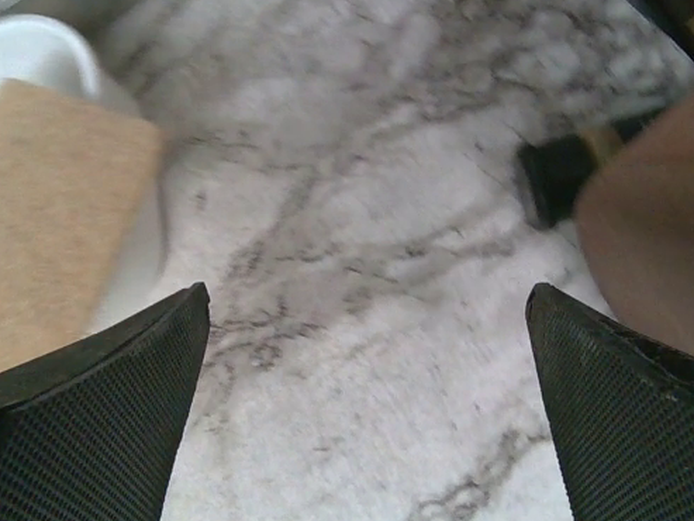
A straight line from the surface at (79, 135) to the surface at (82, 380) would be 184 millimeters long.
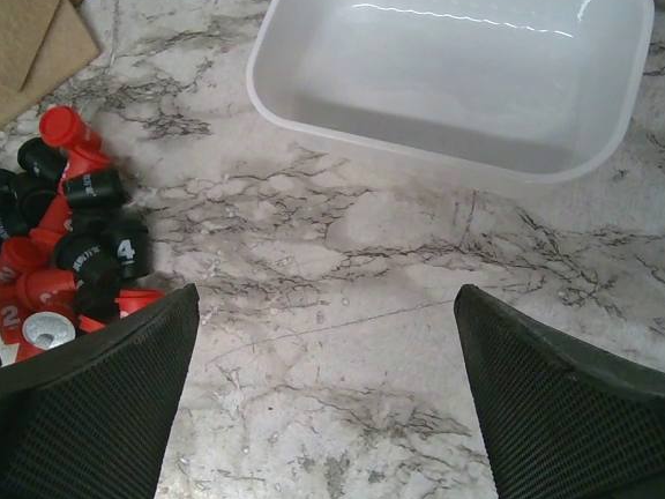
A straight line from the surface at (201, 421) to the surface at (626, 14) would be 395 millimeters long.
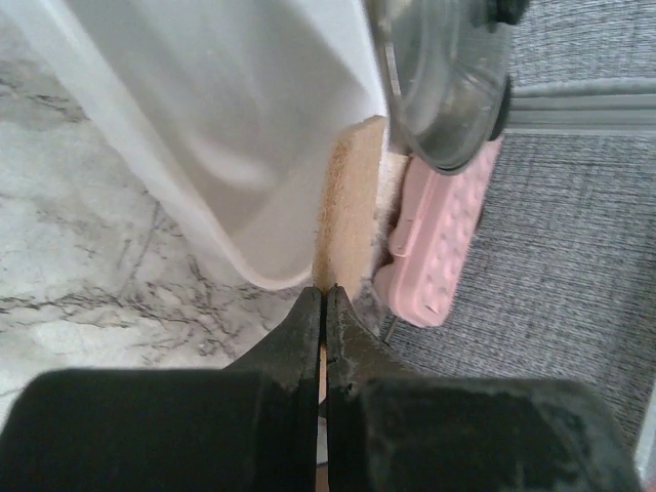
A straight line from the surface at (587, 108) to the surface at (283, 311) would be 482 millimeters long.
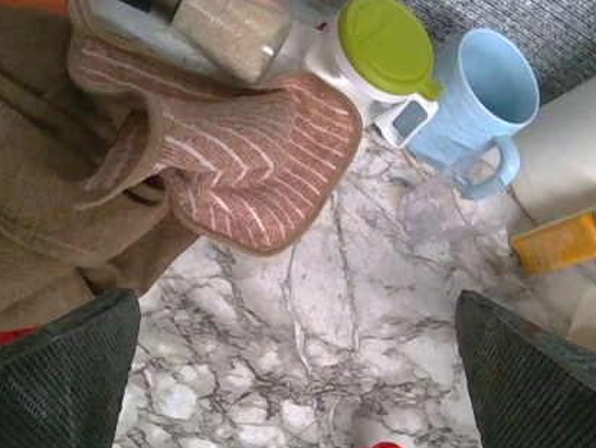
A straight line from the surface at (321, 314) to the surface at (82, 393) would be 313 millimeters long.
